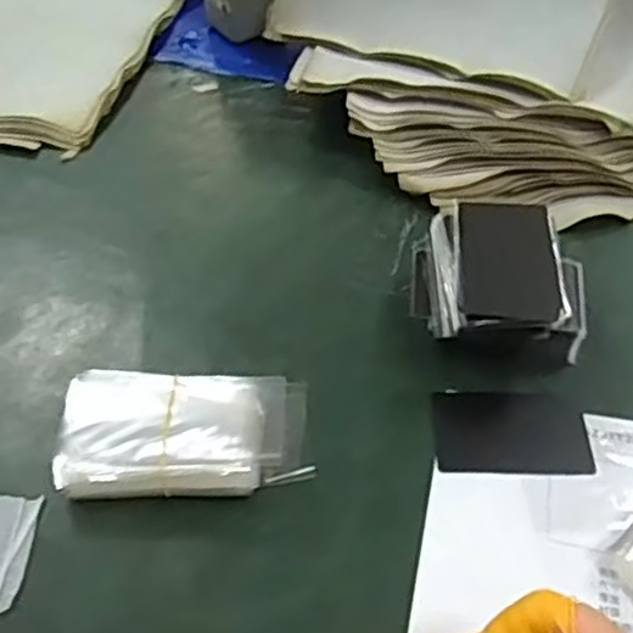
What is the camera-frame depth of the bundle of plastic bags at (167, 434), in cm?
42.5
